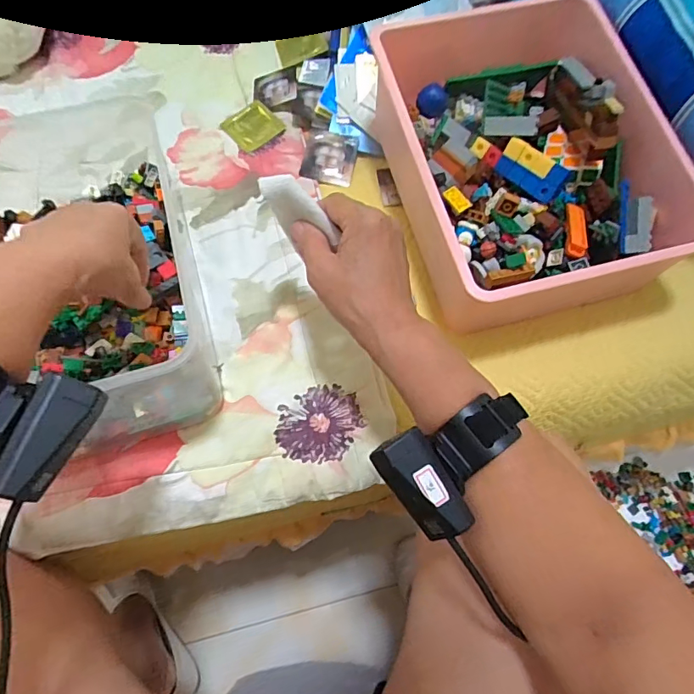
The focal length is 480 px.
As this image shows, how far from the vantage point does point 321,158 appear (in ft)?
1.879

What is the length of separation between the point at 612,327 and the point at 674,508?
537 millimetres

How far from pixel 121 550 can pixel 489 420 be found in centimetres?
43.4

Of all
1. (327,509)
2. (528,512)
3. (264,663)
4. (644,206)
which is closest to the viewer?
(528,512)

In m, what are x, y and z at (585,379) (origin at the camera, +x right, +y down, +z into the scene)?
(0.229, 0.032, 0.464)

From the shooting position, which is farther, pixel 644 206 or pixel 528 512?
pixel 644 206

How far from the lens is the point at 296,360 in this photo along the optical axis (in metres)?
0.459

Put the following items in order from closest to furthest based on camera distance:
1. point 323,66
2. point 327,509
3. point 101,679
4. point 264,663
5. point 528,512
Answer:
point 528,512
point 101,679
point 327,509
point 323,66
point 264,663

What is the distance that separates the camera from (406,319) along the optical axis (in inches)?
13.29

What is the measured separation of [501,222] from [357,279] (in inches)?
7.05

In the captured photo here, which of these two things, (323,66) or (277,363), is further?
(323,66)

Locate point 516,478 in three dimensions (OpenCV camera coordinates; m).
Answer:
(0.105, 0.082, 0.299)

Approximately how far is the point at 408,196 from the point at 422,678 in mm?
458

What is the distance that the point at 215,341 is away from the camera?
0.470 meters

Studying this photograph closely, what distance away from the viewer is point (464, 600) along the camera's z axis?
1.156ft

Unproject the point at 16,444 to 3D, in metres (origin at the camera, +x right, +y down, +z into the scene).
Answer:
(-0.174, 0.052, 0.253)

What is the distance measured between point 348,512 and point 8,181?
0.549m

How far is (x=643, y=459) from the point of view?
0.856 metres

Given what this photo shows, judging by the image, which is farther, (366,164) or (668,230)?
(366,164)

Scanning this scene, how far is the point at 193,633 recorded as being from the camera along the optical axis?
2.450ft

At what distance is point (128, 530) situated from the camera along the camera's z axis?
1.362 ft

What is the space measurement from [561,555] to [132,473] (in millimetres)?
338

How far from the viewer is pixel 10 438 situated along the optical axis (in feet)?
0.831
